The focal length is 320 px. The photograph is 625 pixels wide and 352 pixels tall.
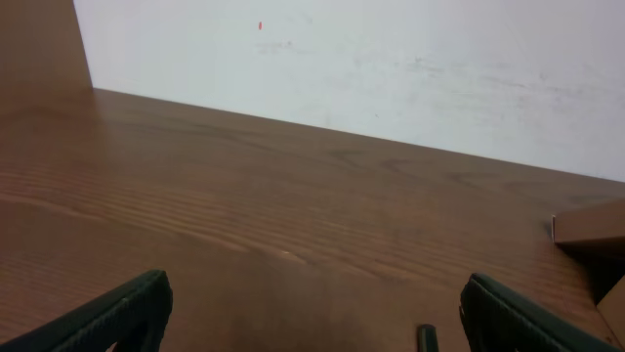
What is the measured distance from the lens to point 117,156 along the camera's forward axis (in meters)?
0.466

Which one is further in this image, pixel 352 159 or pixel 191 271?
pixel 352 159

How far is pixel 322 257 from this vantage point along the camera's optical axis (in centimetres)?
34.0

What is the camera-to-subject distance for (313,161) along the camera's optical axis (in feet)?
1.716

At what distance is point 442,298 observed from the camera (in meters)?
0.311

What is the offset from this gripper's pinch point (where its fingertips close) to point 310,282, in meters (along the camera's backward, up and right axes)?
(-0.214, -0.069, -0.003)

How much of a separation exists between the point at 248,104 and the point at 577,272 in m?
0.588

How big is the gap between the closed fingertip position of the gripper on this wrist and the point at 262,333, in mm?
193

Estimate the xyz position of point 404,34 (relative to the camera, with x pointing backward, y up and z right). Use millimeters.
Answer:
(-537, 241, 153)

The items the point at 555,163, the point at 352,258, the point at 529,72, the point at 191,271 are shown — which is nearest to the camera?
the point at 191,271

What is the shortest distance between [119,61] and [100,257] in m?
0.514

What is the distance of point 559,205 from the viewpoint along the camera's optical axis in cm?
48.9

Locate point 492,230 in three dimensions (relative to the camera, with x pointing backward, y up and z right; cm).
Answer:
(-41.7, -7.1, 23.6)

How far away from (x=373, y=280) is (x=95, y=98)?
660 mm

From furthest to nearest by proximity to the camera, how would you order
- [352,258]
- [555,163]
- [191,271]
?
[555,163] > [352,258] > [191,271]

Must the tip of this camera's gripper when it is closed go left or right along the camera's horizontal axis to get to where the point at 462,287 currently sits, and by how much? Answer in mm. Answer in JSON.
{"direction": "right", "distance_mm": 154}

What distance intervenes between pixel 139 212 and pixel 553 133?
2.238 feet

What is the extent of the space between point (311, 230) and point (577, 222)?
0.335 metres

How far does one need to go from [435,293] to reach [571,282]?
171mm

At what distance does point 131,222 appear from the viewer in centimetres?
35.2

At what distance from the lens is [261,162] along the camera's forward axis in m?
0.500

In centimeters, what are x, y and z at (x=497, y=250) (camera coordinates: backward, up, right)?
(-38.3, -9.0, 22.3)

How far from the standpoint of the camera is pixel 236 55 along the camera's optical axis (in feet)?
1.985

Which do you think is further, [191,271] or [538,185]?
[538,185]

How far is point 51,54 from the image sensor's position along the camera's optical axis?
592 mm

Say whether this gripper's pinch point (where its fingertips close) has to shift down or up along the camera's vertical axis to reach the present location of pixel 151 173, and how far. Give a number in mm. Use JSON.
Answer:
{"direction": "up", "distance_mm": 38}
